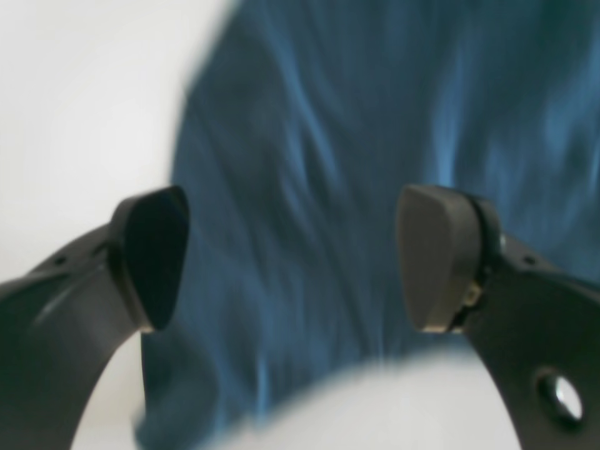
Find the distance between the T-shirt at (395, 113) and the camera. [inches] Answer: The T-shirt at (395, 113) sits about 8.9 inches away.
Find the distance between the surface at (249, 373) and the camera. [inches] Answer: The surface at (249, 373) sits about 8.2 inches away.
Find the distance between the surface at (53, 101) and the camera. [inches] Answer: The surface at (53, 101) sits about 9.2 inches away.
